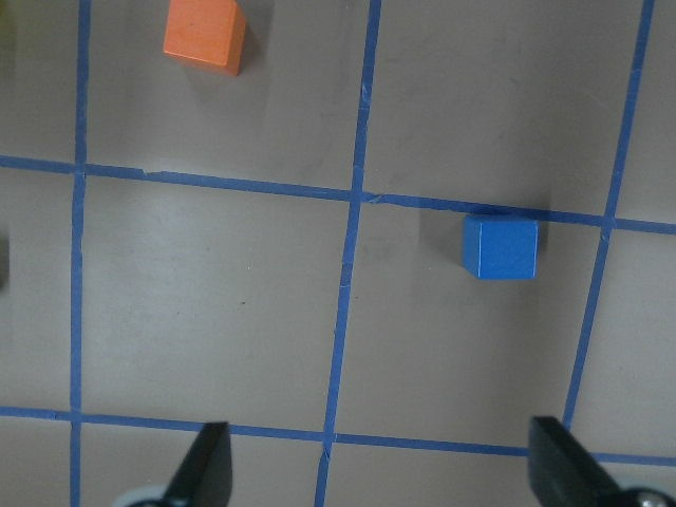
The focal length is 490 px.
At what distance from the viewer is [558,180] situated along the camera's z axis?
0.449 meters

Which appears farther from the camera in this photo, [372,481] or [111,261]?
[372,481]

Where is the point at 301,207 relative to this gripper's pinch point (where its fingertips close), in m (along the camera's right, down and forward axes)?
(-0.047, -0.099, 0.285)

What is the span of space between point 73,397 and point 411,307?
1.097ft

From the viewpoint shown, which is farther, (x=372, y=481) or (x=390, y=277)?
(x=372, y=481)

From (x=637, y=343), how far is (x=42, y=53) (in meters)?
0.606

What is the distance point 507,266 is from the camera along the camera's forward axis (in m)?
0.409

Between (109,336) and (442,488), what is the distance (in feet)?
1.183

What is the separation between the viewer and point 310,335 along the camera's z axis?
1.531 feet

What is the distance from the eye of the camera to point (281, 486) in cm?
49.3

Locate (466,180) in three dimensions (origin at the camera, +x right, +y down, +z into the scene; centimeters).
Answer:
(11.4, -6.7, 44.6)

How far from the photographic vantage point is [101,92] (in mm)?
422

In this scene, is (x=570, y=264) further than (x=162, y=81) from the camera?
Yes

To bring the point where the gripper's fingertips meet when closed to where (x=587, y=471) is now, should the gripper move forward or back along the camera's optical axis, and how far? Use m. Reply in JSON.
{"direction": "back", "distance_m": 0.047}

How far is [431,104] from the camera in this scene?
0.433 m

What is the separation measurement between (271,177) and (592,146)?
0.291 m

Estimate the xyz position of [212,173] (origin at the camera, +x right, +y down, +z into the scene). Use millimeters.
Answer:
(-113, -71, 437)

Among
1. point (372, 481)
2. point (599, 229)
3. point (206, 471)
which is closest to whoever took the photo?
point (206, 471)

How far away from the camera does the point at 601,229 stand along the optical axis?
458 millimetres

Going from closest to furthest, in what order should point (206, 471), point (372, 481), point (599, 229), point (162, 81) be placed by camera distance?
point (206, 471), point (162, 81), point (599, 229), point (372, 481)

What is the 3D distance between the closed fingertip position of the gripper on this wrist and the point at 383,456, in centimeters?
36.3

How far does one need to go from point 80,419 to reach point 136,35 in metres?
0.359

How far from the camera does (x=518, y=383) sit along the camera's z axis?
1.583ft

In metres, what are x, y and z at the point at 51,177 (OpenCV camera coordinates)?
(-0.255, -0.067, 0.433)

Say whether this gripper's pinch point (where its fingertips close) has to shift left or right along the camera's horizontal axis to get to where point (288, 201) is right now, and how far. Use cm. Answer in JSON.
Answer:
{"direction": "left", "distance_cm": 5.8}

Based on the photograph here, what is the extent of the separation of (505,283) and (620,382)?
16.0 cm

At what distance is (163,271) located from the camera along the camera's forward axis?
451mm
